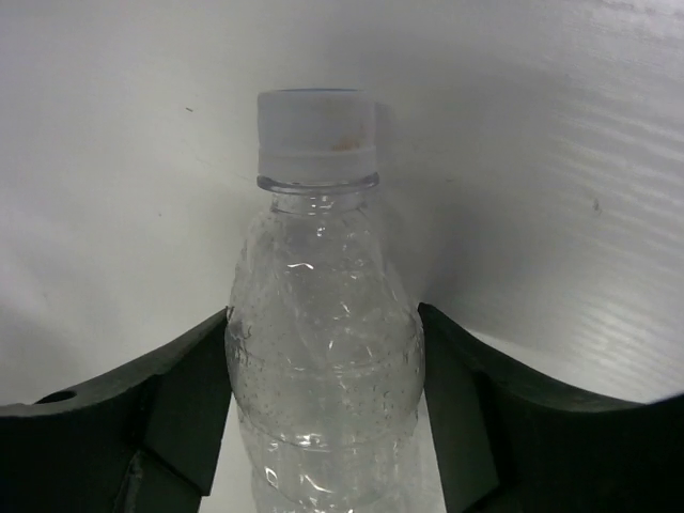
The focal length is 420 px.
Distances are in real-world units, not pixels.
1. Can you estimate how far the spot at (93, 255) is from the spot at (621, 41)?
Just about 24.3 cm.
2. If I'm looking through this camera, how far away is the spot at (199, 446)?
Roughly 10.5 cm.
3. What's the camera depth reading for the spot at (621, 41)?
It's about 10.2 cm away.
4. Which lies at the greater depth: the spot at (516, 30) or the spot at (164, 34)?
The spot at (164, 34) is the more distant one.
